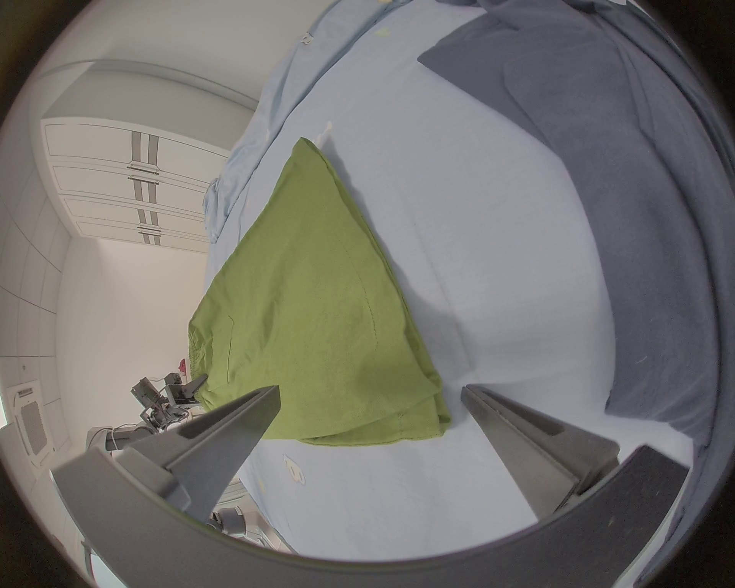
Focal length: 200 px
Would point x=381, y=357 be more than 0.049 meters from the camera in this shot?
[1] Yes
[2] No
1
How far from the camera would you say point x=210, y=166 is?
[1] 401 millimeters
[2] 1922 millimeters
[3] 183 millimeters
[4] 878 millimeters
4
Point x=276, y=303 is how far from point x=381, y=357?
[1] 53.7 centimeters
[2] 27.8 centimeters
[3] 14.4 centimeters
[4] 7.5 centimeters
3
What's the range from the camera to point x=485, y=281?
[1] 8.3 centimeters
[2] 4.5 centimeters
1
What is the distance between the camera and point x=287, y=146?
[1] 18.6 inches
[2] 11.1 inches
2
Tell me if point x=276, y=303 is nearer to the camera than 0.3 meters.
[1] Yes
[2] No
1
